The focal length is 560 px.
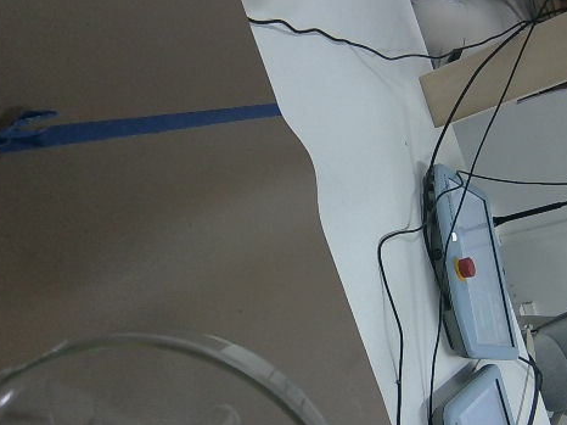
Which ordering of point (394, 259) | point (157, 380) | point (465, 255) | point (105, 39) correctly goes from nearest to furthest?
point (157, 380)
point (105, 39)
point (394, 259)
point (465, 255)

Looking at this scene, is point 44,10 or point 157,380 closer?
point 157,380

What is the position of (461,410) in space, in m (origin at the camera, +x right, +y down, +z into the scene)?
(0.225, 0.251, 0.698)

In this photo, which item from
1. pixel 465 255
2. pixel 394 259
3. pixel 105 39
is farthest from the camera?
pixel 465 255

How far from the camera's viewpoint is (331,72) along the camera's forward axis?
0.732 metres

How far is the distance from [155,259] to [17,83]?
0.348 ft

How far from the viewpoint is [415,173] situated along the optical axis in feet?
2.789

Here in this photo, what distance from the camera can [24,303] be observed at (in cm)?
24.3

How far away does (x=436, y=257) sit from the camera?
0.801 metres

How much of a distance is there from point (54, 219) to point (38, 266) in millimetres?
23

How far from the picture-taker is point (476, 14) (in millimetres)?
1178

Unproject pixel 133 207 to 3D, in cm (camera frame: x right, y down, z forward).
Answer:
(-7.8, -0.2, 30.0)

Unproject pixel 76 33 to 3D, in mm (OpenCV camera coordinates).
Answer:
(-108, -93, 303)

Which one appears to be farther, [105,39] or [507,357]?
[507,357]

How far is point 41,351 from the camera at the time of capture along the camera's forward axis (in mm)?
243

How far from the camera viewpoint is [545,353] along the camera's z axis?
1.584 m

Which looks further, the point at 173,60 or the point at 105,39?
the point at 173,60

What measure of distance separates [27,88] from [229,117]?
0.448ft

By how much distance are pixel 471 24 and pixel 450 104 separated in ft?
1.059

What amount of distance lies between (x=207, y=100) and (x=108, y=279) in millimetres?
142

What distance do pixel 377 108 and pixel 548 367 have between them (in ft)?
3.873

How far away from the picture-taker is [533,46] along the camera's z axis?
844 millimetres

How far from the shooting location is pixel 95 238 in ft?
0.912
